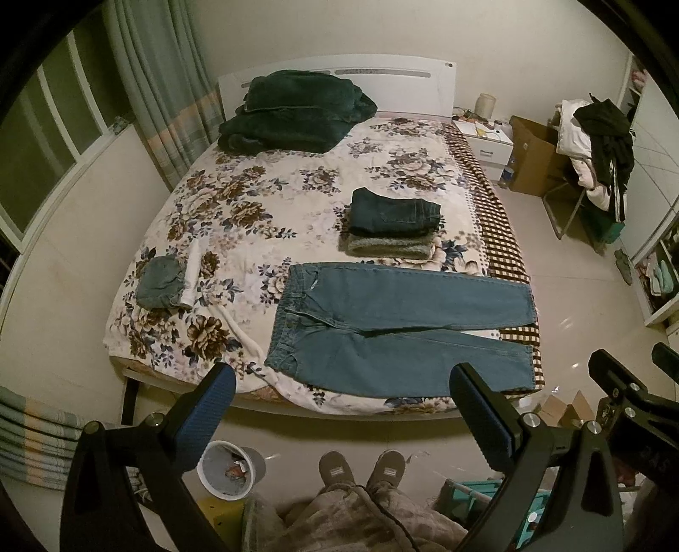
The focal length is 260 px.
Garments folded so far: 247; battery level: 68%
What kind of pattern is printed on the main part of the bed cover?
Large flowers and leaves
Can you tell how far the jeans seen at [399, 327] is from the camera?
0.812m
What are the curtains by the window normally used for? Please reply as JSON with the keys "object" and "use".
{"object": "curtains", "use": "blocking light and giving privacy"}
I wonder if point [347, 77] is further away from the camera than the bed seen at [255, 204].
yes
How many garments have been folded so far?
247 garments
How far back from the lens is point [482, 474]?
0.908m
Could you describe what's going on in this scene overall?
This is a bedroom where clothes are laid out and folded on a large bed, seen from above with dark gripper arms at the lower edge. Someone in slippers stands at the foot of the bed. Around it are curtains by a window, a small bedside table, a cardboard box and a chair piled with clothes.
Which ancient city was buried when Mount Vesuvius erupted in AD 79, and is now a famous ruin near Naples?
Pompeii was buried by the eruption of Mount Vesuvius in AD 79.
